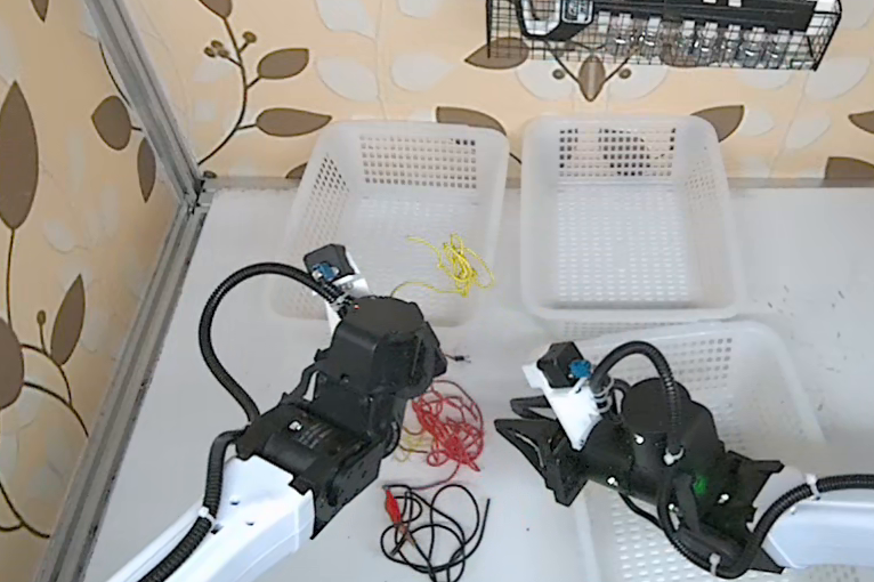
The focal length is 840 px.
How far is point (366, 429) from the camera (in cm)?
60.5
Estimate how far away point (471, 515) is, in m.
0.88
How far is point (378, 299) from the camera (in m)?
0.64
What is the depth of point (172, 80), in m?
1.13
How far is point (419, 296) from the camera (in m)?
1.10
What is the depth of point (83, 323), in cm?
100.6
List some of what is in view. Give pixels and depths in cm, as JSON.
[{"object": "back middle white basket", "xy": [625, 221], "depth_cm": 118.4}]
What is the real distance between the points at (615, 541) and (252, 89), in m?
0.76
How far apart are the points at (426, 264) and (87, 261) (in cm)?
47.4
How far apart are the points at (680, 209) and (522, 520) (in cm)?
50.3
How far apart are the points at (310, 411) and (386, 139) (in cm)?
61.1
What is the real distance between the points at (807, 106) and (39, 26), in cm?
94.7
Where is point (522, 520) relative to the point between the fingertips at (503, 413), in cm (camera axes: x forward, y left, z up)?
8.0, -1.6, -12.8
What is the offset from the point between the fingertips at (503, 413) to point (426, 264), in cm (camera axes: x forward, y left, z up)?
1.8, 7.8, 14.6
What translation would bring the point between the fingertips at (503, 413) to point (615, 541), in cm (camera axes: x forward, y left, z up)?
7.2, -11.6, -14.8
